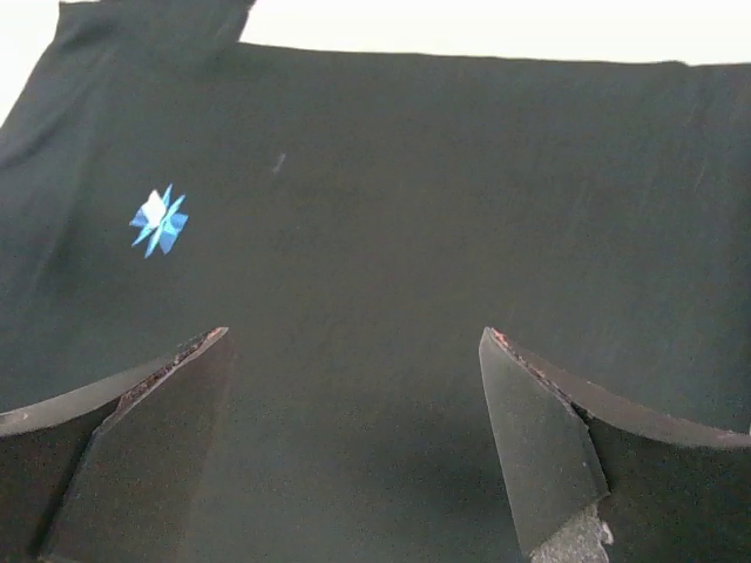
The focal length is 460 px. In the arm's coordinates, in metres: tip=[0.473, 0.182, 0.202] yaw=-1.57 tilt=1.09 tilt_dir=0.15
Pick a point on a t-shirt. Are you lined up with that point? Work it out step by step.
T-shirt: at (384, 205)
Spot straight below the gripper: (440, 358)
Gap right in the picture ≈ -0.041 m
Gap up in the picture ≈ 0.115 m
Picture right, in the arm's axes = (cos(yaw), sin(yaw)) = (cos(-1.57), sin(-1.57)) = (0.001, -1.000)
Picture up, in the arm's axes = (-sin(yaw), cos(yaw)) = (1.000, 0.001)
Move = gap right · picture right + gap up · picture up = -0.041 · (0.001, -1.000) + 0.115 · (1.000, 0.001) = (0.115, 0.041) m
New position = tip + move = (0.473, 0.182) + (0.115, 0.041) = (0.588, 0.223) m
Distance to move = √(0.115² + 0.041²) = 0.122 m
Lined up (within 0.02 m)? 0.122 ≥ 0.02, so no
